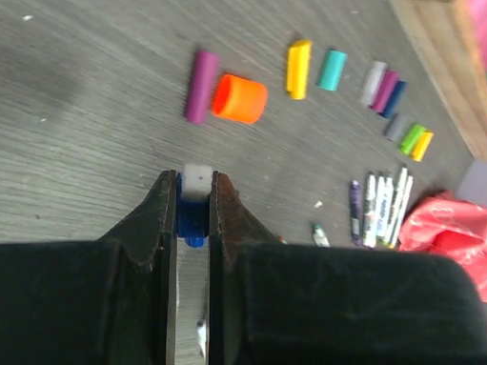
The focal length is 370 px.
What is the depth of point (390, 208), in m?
0.51
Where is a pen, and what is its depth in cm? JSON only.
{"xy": [355, 188], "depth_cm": 40.1}
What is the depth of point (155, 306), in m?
0.06
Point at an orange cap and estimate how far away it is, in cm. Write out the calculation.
Location: (240, 98)
Edge pixels: (233, 119), (246, 79)
Span in the image = √((246 - 233)² + (119 - 79)²) = 42 px
Real span ≈ 2.5 cm
Depth = focal length · real span / span in the image = 370 · 2.5 / 42 = 22.0 cm
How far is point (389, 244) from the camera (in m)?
0.55
